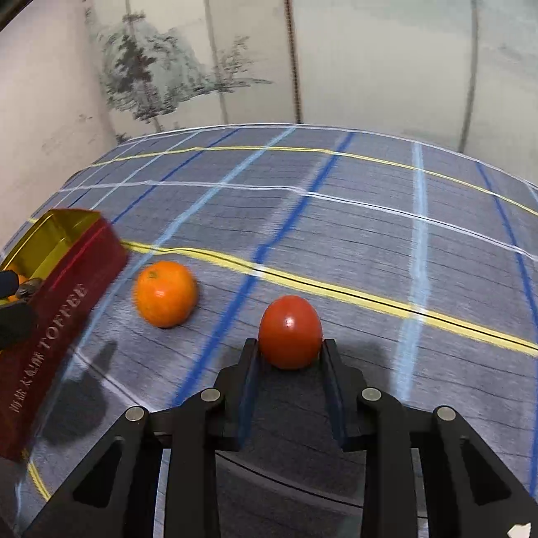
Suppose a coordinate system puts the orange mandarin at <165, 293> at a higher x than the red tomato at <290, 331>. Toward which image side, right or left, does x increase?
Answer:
left
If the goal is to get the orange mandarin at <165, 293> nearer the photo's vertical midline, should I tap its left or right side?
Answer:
left
